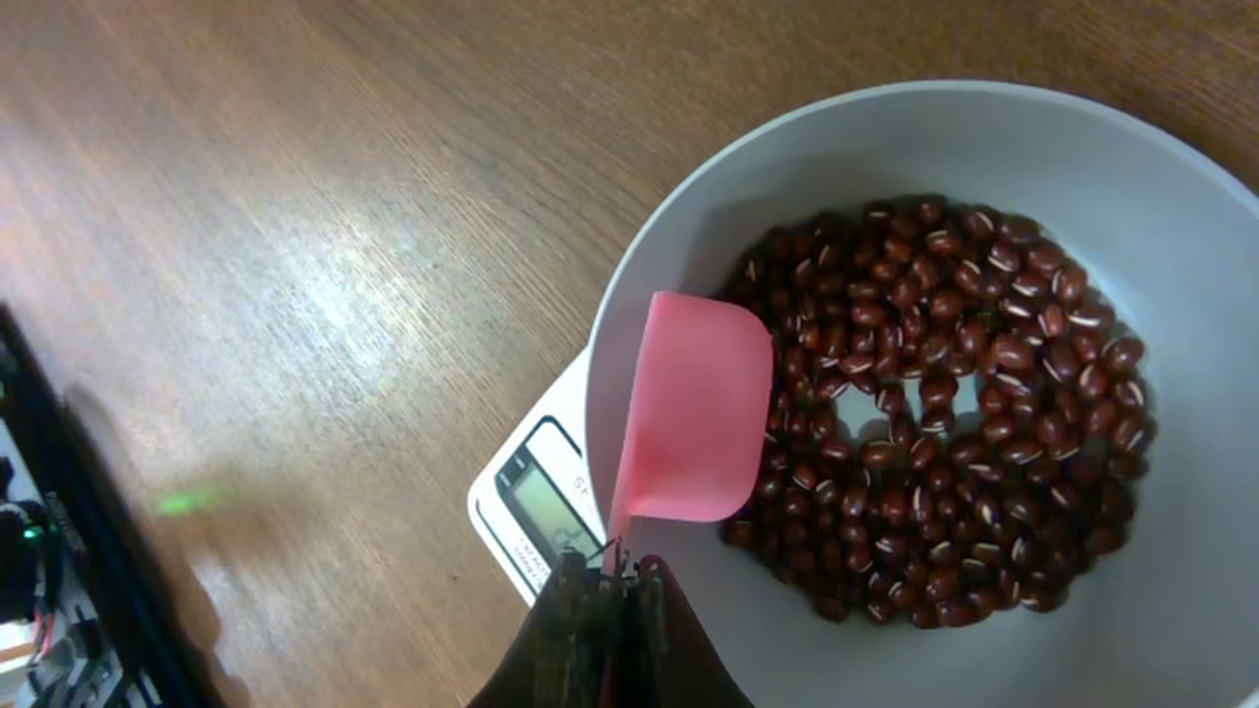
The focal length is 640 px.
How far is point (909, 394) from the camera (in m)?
0.14
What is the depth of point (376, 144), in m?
0.28
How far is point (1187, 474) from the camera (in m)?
0.12
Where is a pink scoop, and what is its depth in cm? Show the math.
Location: (693, 425)
Edges: (626, 428), (760, 452)
Size in pixels = √((760 - 626)² + (452 - 428)²) = 136 px
Real size ≈ 2.6 cm
Depth = focal length × real size / size in pixels = 640 × 2.6 / 136 = 12.2 cm
